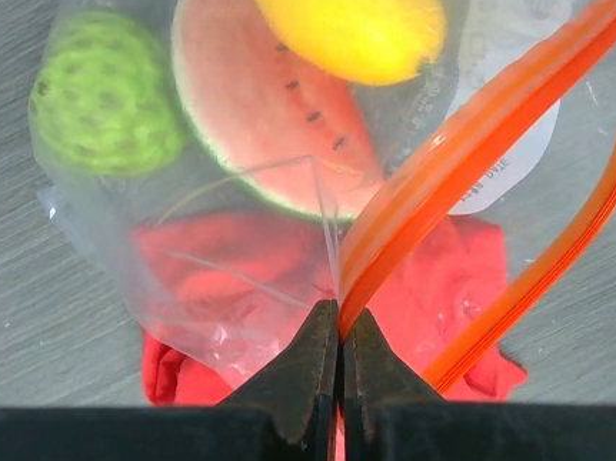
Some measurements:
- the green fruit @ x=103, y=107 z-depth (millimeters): 244
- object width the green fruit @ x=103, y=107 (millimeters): 65
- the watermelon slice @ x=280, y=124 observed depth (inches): 9.8
